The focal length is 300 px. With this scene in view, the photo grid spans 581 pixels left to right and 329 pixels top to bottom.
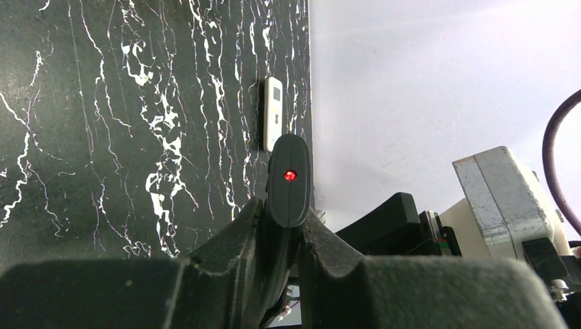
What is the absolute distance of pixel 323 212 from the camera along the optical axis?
0.892 m

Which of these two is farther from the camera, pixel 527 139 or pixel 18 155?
pixel 527 139

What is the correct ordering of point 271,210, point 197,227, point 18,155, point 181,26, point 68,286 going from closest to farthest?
point 68,286 < point 271,210 < point 18,155 < point 181,26 < point 197,227

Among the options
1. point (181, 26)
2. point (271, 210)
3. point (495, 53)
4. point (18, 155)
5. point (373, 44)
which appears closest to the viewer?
point (271, 210)

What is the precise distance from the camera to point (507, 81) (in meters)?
0.647

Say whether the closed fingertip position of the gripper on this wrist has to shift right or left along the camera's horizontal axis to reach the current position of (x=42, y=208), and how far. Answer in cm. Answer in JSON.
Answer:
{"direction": "left", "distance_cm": 18.4}

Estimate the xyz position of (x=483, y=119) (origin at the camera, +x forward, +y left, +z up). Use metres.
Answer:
(0.679, -0.459, 0.111)

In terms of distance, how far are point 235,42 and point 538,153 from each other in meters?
0.685

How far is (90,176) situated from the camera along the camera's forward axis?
0.843 ft

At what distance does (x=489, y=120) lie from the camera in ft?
2.212

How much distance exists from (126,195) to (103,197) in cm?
2.4

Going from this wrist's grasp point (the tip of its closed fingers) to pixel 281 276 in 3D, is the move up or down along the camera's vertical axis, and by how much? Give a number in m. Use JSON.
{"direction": "down", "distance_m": 0.024}

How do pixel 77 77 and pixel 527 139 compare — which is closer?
pixel 77 77

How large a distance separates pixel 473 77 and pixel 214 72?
1.958ft

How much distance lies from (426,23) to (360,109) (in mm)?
249

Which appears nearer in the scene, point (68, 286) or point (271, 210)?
point (68, 286)

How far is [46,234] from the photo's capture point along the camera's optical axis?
22.8 centimetres

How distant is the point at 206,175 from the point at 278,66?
30.1 centimetres

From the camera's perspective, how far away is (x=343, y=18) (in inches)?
30.57

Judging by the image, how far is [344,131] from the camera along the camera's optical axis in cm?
82.6

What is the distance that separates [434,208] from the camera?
29.96 inches

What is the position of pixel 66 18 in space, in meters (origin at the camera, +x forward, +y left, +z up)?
(0.236, 0.177, 0.120)

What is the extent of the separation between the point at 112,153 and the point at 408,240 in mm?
262

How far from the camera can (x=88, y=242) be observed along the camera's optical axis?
258mm

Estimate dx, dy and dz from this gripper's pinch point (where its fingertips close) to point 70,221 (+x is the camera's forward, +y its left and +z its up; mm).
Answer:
(94, 176, -27)

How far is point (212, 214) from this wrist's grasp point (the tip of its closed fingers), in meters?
0.288

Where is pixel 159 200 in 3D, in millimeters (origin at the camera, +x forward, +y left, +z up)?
(328, 140, -37)
